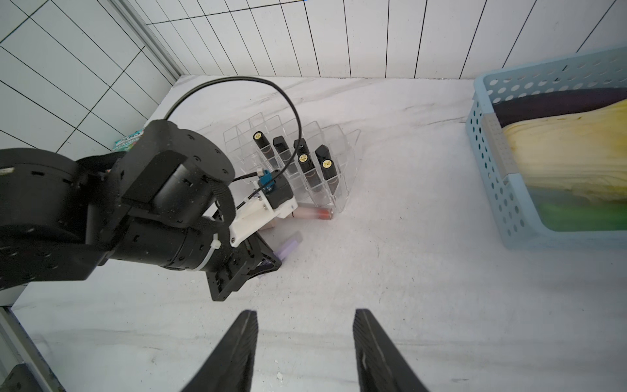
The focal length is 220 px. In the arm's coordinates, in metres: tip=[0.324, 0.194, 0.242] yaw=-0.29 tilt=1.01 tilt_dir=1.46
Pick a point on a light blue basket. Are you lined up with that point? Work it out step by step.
Light blue basket: pixel (525, 226)
Where the gripper would land if it went straight down: (353, 329)
Gap right in the image ≈ 0.185 m
Gap up in the image ≈ 0.083 m
Image right, in the arm's axes = (cos(yaw), sin(yaw)) = (cos(-0.29), sin(-0.29)) = (0.958, -0.286)
Image up, in the arm's axes = (-sin(yaw), cos(yaw)) = (0.286, 0.958)
Move = gap right * image right + gap up * image up = 0.185 * (0.958, -0.286) + 0.083 * (0.286, 0.958) = (0.201, 0.027) m
Target = tip + move = (0.324, 0.194) + (0.201, 0.027) = (0.525, 0.221) m
Length of the move = sqrt(0.201^2 + 0.027^2) = 0.203 m
Lined up (within 0.02 m)? 0.203 >= 0.02, so no
